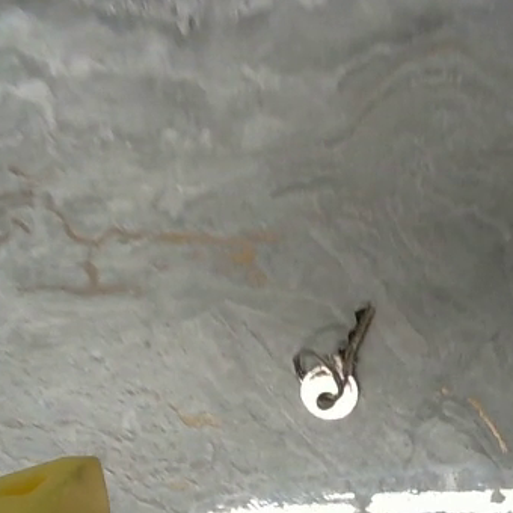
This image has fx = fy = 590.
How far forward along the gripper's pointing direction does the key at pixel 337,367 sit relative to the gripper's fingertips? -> About 0.053 meters
